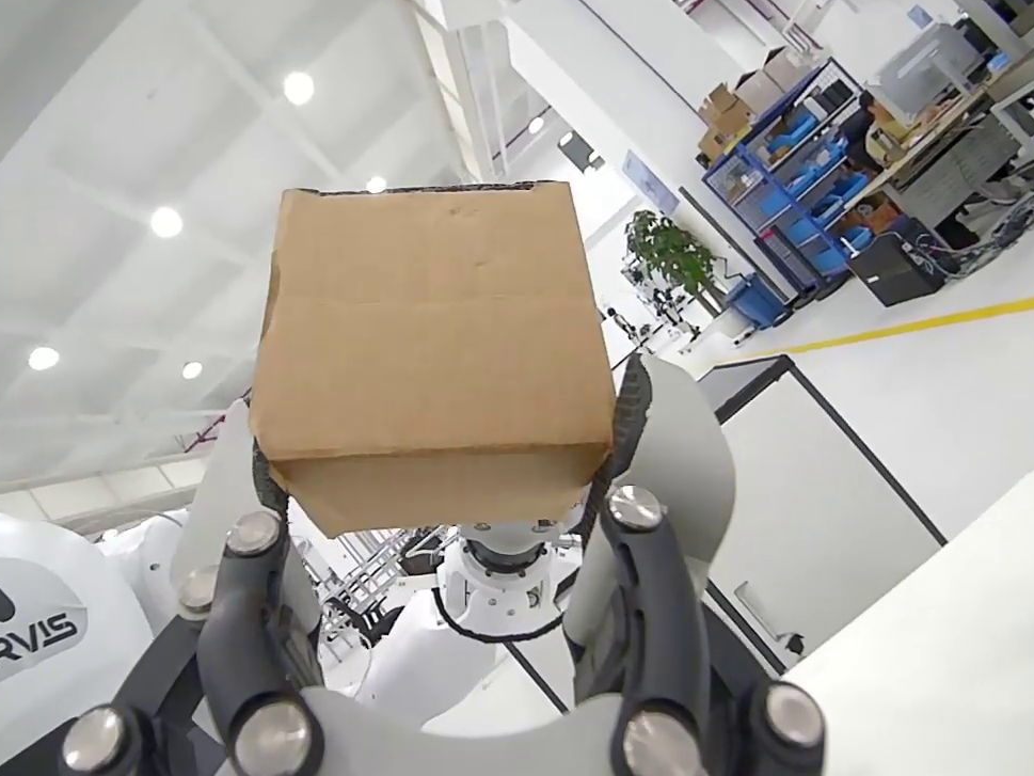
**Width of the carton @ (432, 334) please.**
77 millimetres

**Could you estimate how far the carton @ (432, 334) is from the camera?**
118 millimetres

